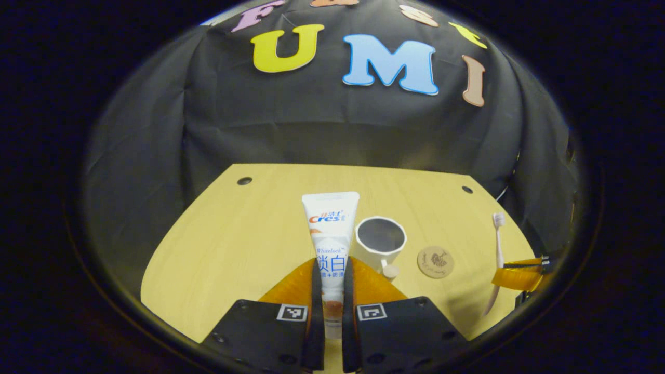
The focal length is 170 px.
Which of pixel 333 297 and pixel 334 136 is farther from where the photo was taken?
pixel 334 136

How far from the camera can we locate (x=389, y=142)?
0.61m

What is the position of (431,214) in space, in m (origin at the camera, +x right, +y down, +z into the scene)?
(0.299, 0.076, 0.434)

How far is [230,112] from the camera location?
1.842ft

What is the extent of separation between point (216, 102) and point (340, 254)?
0.86 metres

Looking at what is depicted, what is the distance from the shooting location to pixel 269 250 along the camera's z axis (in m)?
0.32

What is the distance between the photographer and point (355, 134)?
0.61 m

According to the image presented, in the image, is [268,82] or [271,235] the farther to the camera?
[268,82]

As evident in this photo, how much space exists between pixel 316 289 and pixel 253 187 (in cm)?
50.7

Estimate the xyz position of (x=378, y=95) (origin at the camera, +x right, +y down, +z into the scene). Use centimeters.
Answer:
(16.9, -40.3, 50.1)

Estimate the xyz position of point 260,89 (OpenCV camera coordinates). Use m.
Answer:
(-0.290, -0.468, 0.497)

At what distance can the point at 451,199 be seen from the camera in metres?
0.50

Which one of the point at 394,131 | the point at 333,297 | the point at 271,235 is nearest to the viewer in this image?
the point at 333,297

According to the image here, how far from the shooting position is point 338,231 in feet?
0.43

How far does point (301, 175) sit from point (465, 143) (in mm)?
747

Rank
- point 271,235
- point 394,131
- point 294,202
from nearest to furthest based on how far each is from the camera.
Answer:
point 271,235, point 294,202, point 394,131

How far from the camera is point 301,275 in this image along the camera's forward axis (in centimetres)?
11.0

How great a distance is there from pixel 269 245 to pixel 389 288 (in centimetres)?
30.1

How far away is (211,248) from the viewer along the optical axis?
0.962 feet

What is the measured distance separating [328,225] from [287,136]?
0.60m

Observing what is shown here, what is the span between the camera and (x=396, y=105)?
0.52m

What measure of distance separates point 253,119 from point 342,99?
37.8 centimetres

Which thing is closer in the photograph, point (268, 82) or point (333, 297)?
point (333, 297)
